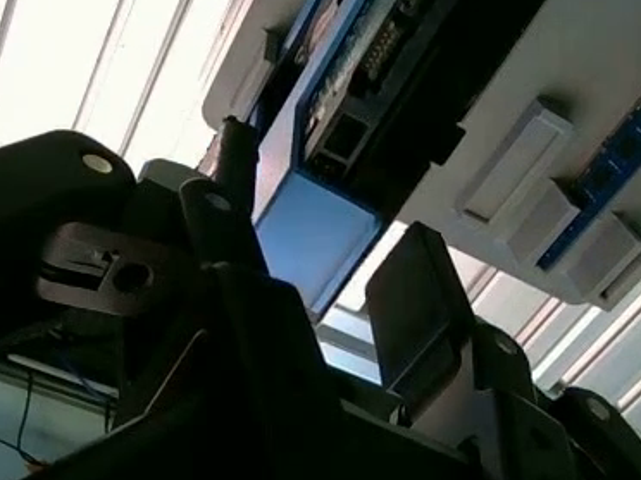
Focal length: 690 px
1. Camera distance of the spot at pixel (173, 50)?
27.4 cm.
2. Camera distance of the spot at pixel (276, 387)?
7.9 cm.
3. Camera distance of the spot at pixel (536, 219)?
30.0 cm.
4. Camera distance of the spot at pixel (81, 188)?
10.0 cm.
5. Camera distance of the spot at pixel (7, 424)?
129.5 cm.
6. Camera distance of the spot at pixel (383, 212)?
13.9 cm.
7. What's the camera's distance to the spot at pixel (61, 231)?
9.6 cm.
